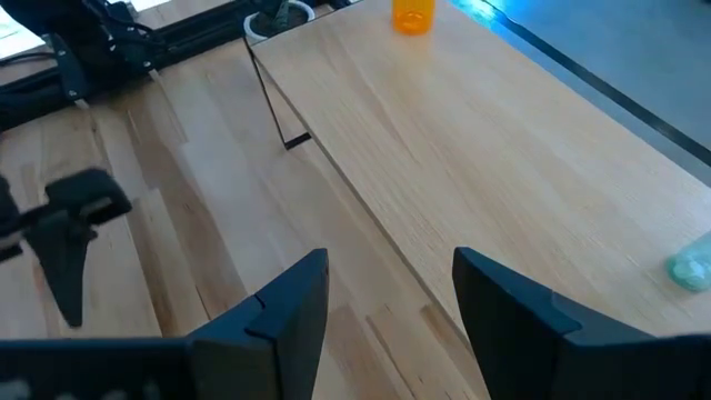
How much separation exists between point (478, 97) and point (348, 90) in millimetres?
105

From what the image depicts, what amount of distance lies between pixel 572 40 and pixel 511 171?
2.074 m

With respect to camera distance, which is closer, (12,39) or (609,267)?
(609,267)

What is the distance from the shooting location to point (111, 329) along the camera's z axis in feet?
1.159

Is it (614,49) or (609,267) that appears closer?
(609,267)

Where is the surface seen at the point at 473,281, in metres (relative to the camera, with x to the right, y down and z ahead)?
(0.028, 0.020, 0.090)

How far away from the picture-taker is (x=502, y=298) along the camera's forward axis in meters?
0.076

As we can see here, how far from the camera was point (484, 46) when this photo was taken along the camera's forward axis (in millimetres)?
316

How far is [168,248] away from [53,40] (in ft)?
1.361

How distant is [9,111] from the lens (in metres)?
0.495

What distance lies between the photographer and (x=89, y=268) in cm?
39.0

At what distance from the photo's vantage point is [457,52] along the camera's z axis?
313 mm

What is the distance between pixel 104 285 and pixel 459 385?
0.371 m

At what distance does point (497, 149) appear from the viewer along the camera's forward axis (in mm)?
260

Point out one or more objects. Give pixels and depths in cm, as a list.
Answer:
- pale bottle (692, 268): 19.6 cm

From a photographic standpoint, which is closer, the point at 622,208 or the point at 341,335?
the point at 622,208

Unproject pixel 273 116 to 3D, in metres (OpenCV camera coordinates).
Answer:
(-0.117, -0.115, 0.484)

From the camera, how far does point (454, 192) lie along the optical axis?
244mm
